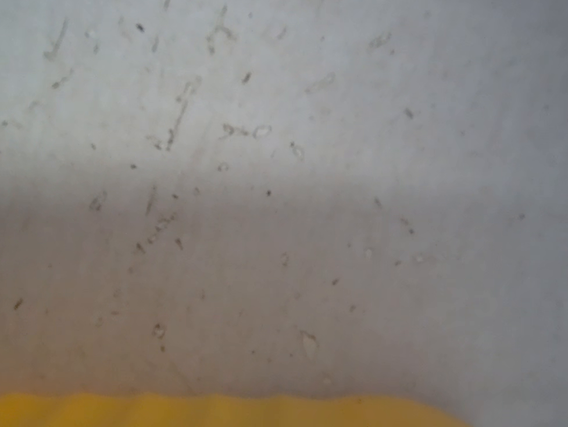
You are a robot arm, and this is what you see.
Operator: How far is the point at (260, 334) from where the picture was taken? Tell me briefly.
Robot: I'd estimate 9.3 centimeters.
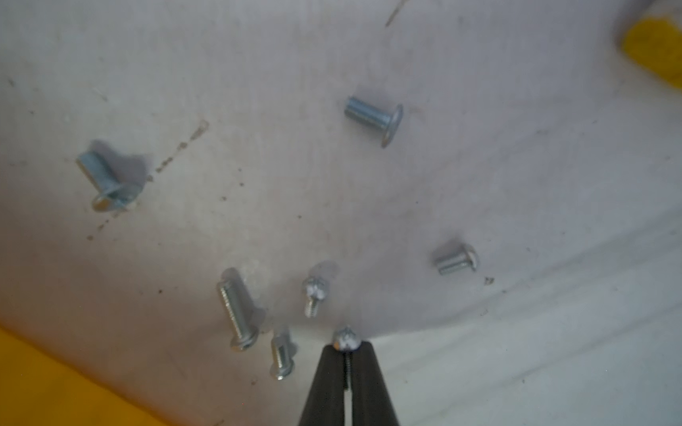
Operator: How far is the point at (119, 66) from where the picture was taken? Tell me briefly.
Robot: I'd estimate 7.5 centimeters.
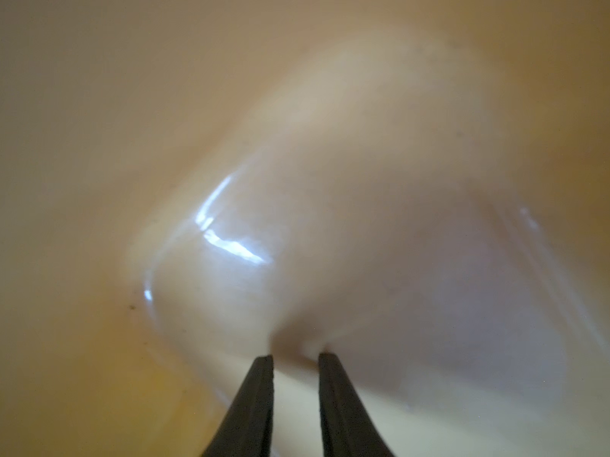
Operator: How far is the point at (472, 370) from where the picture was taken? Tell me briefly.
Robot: I'd estimate 10.3 centimeters.
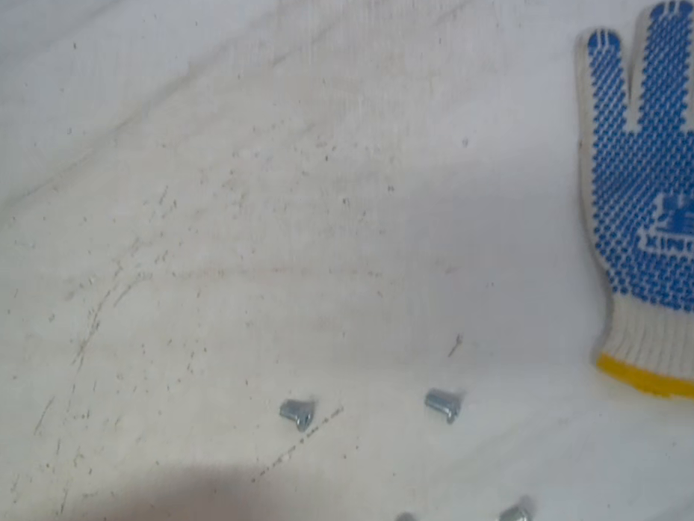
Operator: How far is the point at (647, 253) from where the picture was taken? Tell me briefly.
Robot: I'd estimate 23.9 centimeters.
